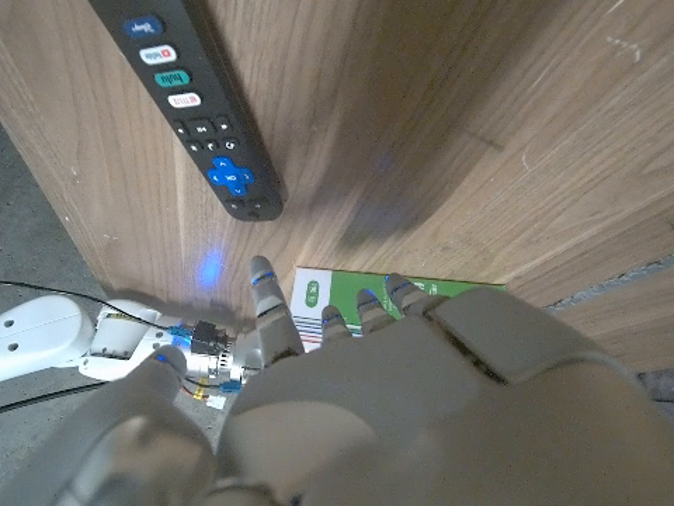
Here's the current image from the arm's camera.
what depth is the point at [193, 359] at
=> About 36.9 cm
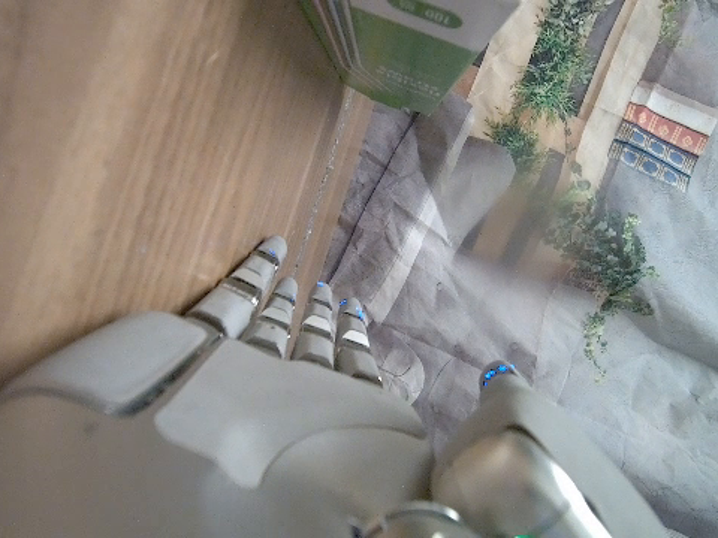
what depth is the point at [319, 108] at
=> About 22.0 cm
